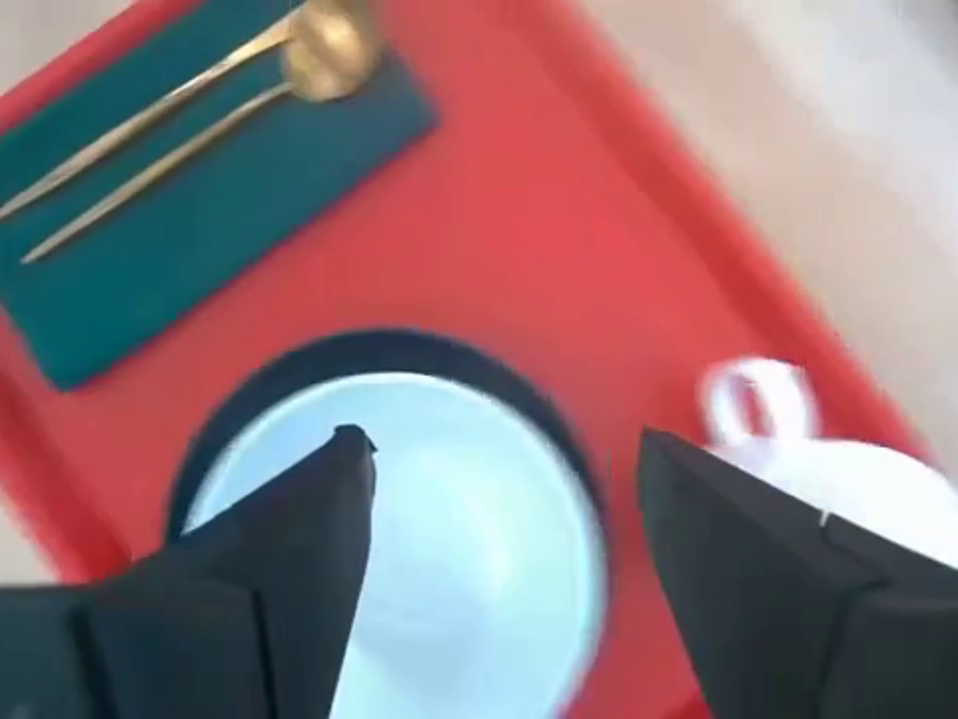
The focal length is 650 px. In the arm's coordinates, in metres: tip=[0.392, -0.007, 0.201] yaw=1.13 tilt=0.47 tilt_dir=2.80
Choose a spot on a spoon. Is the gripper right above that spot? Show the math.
Spoon: pixel (334, 46)
Where the gripper would land: (494, 446)
Error right in the image ≈ -0.077 m
Error up in the image ≈ 0.197 m
Image right, in the arm's axes = (cos(yaw), sin(yaw)) = (cos(1.13), sin(1.13)) = (0.427, 0.904)
Image up, in the arm's axes = (-sin(yaw), cos(yaw)) = (-0.904, 0.427)
Move = error right · image right + error up · image up = -0.077 · (0.427, 0.904) + 0.197 · (-0.904, 0.427) = (-0.211, 0.015) m
Goal = tip + move = (0.392, -0.007) + (-0.211, 0.015) = (0.181, 0.008) m
Length of the move = √((-0.211)² + 0.015²) = 0.212 m
Lined up (within 0.02 m)? 0.212 ≥ 0.02, so no
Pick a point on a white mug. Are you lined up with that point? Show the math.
White mug: pixel (853, 478)
Where the gripper would land: (494, 446)
Error right in the image ≈ 0.129 m
Error up in the image ≈ -0.011 m
Image right, in the arm's axes = (cos(yaw), sin(yaw)) = (cos(1.13), sin(1.13)) = (0.427, 0.904)
Image up, in the arm's axes = (-sin(yaw), cos(yaw)) = (-0.904, 0.427)
Move = error right · image right + error up · image up = 0.129 · (0.427, 0.904) + (-0.011) · (-0.904, 0.427) = (0.065, 0.112) m
Goal = tip + move = (0.392, -0.007) + (0.065, 0.112) = (0.457, 0.105) m
Length of the move = √(0.065² + 0.112²) = 0.129 m
Lined up (within 0.02 m)? 0.129 ≥ 0.02, so no
